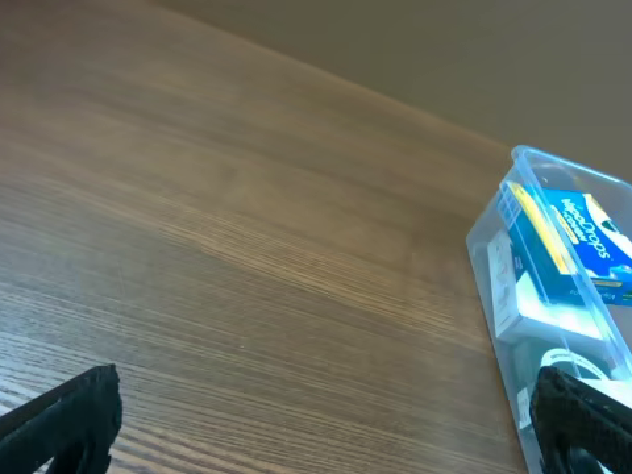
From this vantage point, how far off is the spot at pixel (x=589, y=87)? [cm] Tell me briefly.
The camera is separated from the spot at pixel (x=589, y=87) by 54.1 centimeters.
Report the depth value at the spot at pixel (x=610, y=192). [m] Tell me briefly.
In this image, the depth of the spot at pixel (x=610, y=192) is roughly 0.362 meters.
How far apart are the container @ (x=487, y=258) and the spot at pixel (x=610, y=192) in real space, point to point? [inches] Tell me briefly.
Going straight from the container @ (x=487, y=258) to the spot at pixel (x=610, y=192) covers 4.9 inches.
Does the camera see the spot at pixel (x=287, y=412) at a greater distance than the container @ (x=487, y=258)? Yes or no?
no
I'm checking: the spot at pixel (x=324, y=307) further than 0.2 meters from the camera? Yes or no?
yes
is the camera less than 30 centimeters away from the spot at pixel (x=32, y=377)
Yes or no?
yes
